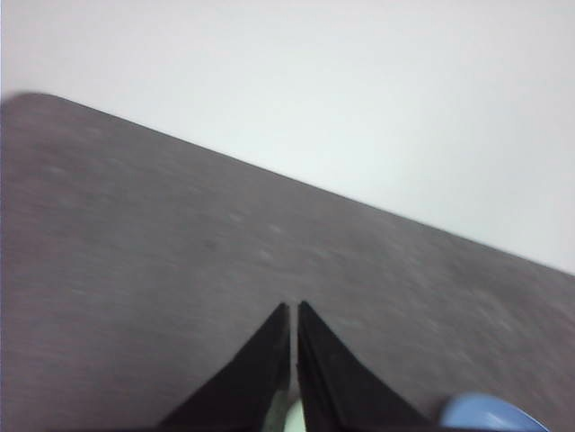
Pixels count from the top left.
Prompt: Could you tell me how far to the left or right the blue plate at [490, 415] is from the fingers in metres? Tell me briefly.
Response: From here, 0.219 metres right.

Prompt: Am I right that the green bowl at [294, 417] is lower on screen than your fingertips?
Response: Yes.

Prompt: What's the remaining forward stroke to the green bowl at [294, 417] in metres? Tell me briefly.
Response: Close to 0.166 metres.

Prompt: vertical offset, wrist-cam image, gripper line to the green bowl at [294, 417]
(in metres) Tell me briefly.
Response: 0.215 metres down relative to the gripper axis.

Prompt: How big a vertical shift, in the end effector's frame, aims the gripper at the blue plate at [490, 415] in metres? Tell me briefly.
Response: Just 0.300 metres down.

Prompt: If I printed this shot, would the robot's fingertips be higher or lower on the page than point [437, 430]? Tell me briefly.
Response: The robot's fingertips are higher in the shot.

